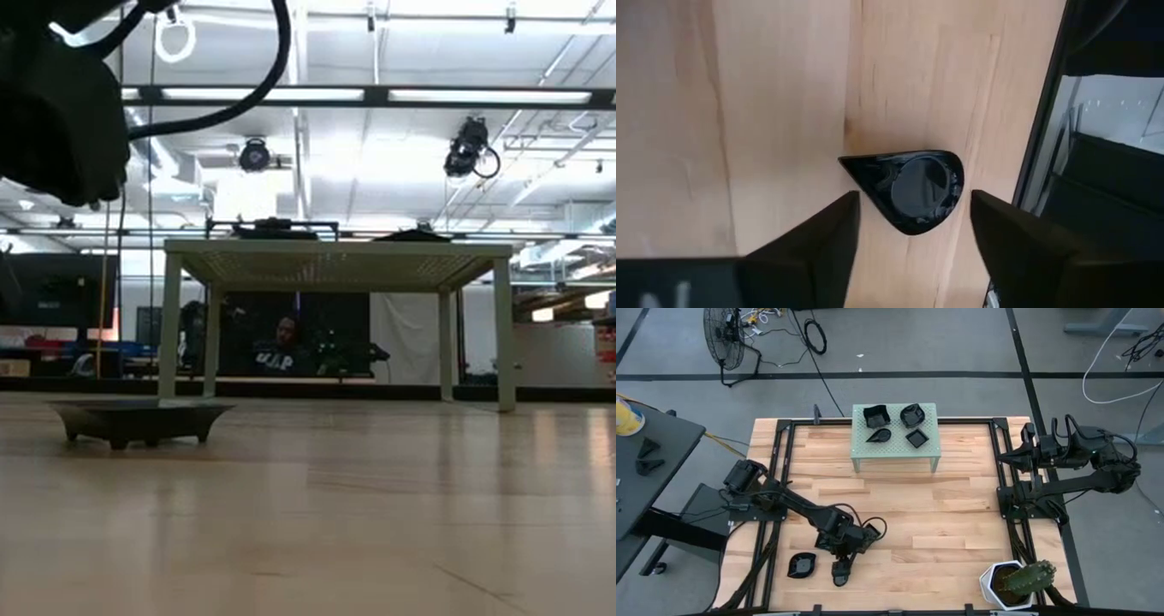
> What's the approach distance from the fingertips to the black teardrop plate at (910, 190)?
0.9 inches.
